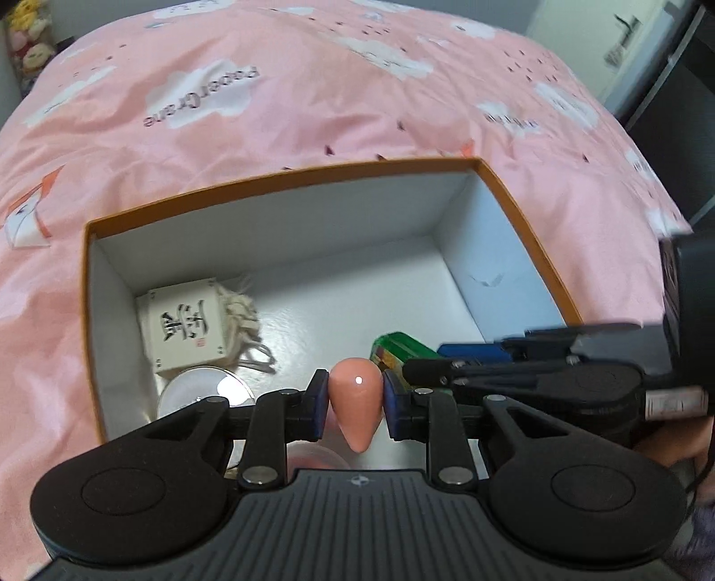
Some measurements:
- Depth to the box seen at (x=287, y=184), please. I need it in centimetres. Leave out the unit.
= 19.9
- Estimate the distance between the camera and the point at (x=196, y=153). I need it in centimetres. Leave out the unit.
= 33.3
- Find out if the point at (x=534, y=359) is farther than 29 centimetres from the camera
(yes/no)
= no
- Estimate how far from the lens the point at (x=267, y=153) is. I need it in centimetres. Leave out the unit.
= 37.7
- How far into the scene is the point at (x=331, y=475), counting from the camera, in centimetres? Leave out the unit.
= 6.0
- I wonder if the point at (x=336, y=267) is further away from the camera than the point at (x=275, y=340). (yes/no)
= yes
